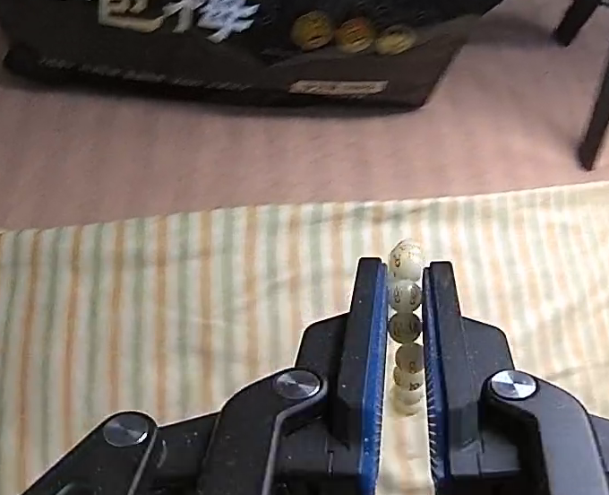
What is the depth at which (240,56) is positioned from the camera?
239 millimetres

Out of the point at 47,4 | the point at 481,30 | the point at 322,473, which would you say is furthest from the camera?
the point at 481,30

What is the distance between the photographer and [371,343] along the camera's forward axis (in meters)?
0.099

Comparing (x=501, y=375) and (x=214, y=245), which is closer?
(x=501, y=375)

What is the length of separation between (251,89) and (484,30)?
180 mm

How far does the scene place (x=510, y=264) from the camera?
0.831 ft

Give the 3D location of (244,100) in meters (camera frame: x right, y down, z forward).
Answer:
(-0.032, -0.073, 0.271)

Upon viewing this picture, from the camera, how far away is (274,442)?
7.5cm

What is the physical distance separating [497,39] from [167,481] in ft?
1.146

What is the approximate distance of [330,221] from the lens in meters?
0.246

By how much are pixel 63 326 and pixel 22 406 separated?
0.037 meters

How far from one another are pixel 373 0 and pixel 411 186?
93 millimetres

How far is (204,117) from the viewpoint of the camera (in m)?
0.264

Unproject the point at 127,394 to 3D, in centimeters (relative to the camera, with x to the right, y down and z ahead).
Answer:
(-6.8, 5.7, 19.9)

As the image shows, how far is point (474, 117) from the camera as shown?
300mm

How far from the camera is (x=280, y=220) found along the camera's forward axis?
24.2 centimetres

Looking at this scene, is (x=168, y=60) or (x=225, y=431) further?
(x=168, y=60)

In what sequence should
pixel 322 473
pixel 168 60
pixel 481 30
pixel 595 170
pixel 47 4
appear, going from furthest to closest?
pixel 481 30, pixel 595 170, pixel 168 60, pixel 47 4, pixel 322 473

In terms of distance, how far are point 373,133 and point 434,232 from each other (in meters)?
0.064

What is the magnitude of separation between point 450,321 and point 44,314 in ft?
0.544

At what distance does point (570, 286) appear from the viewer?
0.830 ft

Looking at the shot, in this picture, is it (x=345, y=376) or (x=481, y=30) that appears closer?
(x=345, y=376)

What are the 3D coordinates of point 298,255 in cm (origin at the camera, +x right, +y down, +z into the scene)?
(-0.3, 0.3, 23.7)
